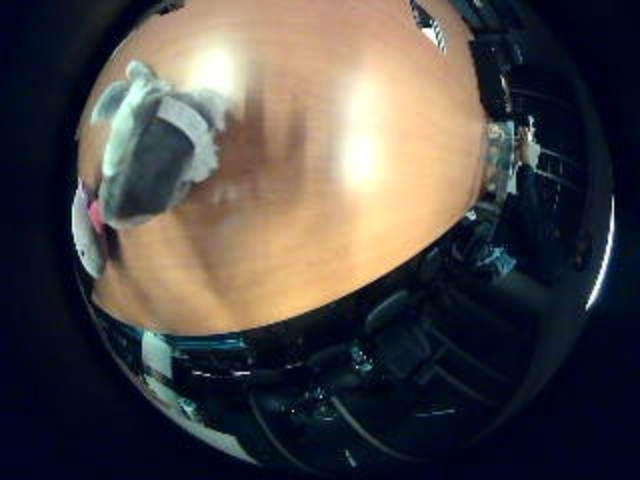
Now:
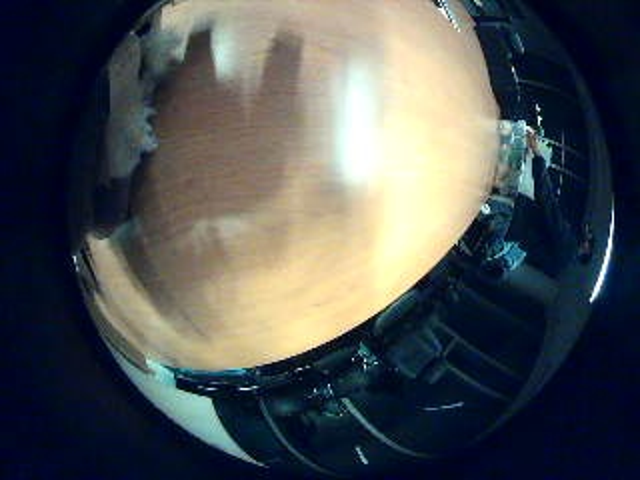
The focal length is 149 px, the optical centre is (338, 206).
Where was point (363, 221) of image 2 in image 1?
[344, 204]
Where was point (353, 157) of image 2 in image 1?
[337, 164]
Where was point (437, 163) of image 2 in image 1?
[404, 169]
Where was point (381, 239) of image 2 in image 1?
[358, 220]
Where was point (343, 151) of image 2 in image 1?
[331, 160]
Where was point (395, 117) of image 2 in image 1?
[367, 139]
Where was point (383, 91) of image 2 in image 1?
[359, 122]
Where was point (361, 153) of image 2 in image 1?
[343, 162]
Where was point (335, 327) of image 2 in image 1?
[323, 293]
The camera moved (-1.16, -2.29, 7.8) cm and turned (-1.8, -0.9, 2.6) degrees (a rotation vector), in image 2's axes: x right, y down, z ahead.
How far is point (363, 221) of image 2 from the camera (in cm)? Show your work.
In image 1: (344, 204)
Lens distortion: small
Corrected for the turn = (344, 204) rotated by (1.8, 0.9, -2.6) degrees = (346, 199)
Disparity in y = 199 - 221 = -22 px
Pixels from centre = 199 - 206 = -7 px
Depth = (focal length · move down - pixels from centre · move ahead) / disparity = (149 · (-2.29) - (-7) · 7.8) / (-22) = (-341.21 - (-54.6)) / (-22) = -286.61 / (-22) = 13.0 cm
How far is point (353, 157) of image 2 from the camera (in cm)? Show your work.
In image 1: (337, 164)
Lens distortion: small
Corrected for the turn = (337, 164) rotated by (1.8, 0.9, -2.6) degrees = (337, 159)
Disparity in x = 337 - 353 = -16 px
Pixels from centre = 337 - 338 = -1 px
Depth = (focal length · move right - pixels from centre · move ahead) / disparity = (149 · (-1.16) - (-1) · 7.8) / (-16) = (-172.84 - (-7.8)) / (-16) = -165.04 / (-16) = 10.3 cm
